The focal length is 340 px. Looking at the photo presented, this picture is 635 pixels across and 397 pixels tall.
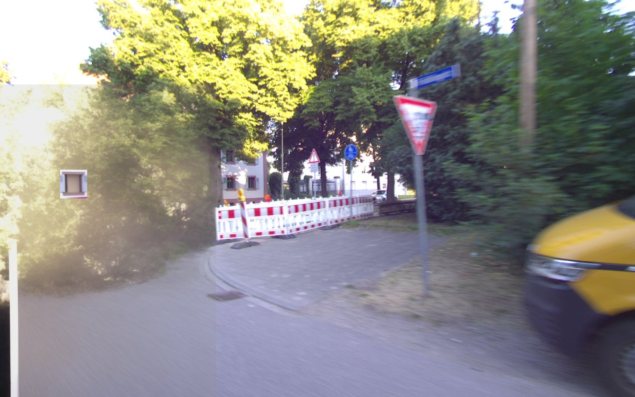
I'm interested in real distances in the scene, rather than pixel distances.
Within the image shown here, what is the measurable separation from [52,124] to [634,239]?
3309 cm

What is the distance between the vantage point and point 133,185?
1214 inches

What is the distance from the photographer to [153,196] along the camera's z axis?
32.2m

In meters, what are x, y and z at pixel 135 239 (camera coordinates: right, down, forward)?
(-6.43, 1.39, 12.05)

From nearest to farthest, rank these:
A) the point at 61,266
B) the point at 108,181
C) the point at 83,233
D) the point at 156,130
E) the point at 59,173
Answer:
1. the point at 61,266
2. the point at 83,233
3. the point at 156,130
4. the point at 59,173
5. the point at 108,181

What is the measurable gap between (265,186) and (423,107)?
3935cm

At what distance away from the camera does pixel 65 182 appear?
1059 inches

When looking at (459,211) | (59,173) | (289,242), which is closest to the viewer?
(289,242)

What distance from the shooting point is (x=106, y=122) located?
64.7 ft

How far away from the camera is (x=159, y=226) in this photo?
54.9ft

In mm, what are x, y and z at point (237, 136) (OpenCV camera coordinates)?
(-5662, -4264, 24048)

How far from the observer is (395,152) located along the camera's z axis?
1265cm

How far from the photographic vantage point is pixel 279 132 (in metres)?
31.8

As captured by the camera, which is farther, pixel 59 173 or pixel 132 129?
pixel 59 173

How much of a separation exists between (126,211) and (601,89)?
16875 millimetres

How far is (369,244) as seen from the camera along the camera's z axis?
895 centimetres

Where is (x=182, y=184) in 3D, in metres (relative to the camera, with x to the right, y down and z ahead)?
(-13.81, -1.36, 34.94)

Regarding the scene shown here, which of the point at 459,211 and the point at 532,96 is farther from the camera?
the point at 459,211

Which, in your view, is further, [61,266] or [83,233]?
[83,233]

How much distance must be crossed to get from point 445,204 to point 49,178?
2888 centimetres

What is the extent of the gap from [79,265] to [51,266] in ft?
2.18

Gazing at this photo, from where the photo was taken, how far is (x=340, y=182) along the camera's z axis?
57.2 meters

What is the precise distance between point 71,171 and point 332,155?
22045 millimetres
